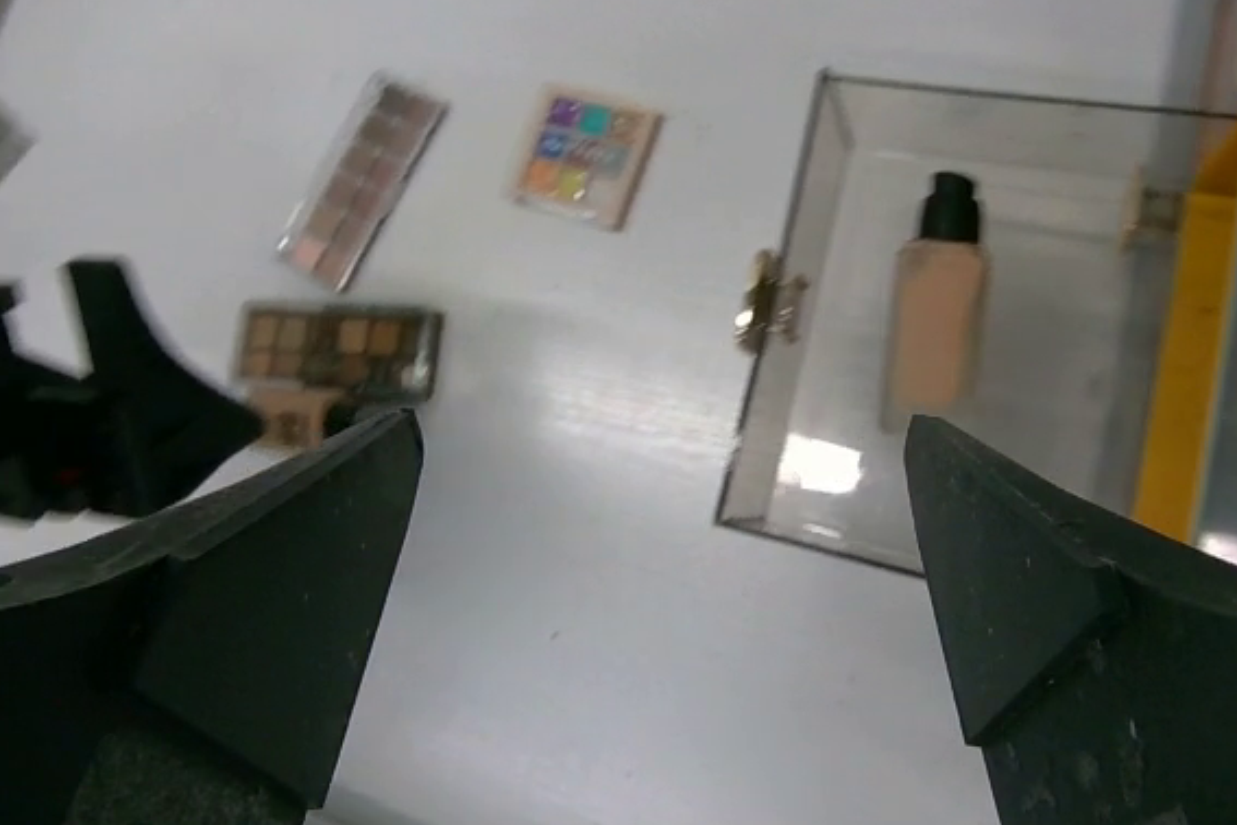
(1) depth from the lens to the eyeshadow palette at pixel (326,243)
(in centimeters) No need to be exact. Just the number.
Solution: 51
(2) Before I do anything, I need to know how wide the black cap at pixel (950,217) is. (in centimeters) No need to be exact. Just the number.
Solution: 2
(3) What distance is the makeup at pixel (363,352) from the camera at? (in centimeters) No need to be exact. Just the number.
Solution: 48
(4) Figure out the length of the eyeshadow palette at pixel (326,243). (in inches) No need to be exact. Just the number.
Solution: 5
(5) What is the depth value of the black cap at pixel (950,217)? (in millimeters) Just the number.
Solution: 311
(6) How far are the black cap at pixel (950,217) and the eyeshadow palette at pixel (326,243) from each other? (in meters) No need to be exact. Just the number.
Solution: 0.37
